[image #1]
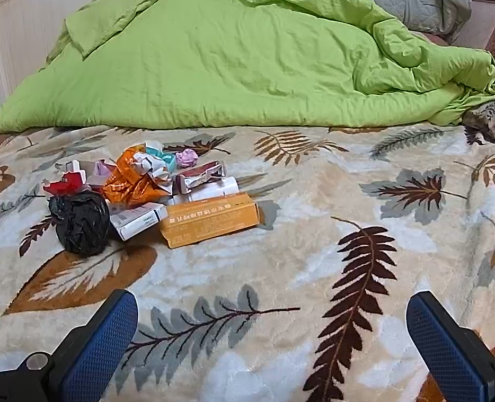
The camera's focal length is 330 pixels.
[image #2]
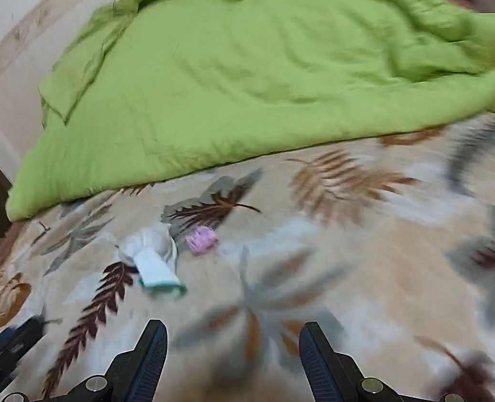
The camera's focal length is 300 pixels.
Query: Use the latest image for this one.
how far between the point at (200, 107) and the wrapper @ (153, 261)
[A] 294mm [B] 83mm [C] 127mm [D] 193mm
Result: [A] 294mm
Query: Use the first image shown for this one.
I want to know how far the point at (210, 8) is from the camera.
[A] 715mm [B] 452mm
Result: [A] 715mm
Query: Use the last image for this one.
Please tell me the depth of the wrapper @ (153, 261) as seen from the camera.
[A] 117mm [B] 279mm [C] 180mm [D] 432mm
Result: [B] 279mm
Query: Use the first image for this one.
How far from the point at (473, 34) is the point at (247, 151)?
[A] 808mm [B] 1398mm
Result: [A] 808mm
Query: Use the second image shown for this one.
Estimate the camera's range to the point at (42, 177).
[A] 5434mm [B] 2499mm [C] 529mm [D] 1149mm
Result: [C] 529mm
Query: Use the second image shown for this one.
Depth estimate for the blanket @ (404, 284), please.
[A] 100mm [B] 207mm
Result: [B] 207mm
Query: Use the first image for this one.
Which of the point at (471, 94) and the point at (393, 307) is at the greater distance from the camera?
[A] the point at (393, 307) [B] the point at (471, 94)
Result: [B] the point at (471, 94)
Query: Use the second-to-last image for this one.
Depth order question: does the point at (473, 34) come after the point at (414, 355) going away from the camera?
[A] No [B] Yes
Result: [B] Yes
